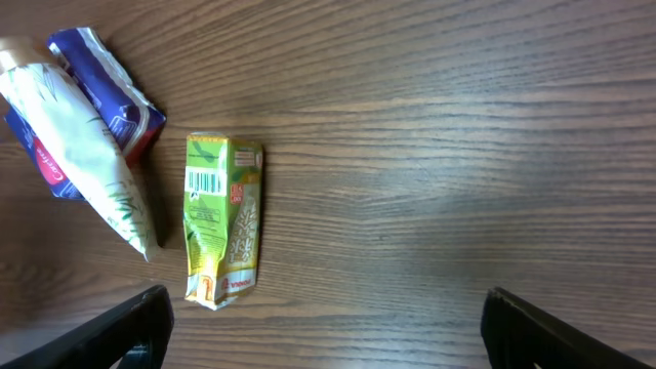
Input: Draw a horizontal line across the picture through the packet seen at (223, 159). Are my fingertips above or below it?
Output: below
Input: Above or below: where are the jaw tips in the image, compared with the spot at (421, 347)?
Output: above
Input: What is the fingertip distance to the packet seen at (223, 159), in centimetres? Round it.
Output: 17
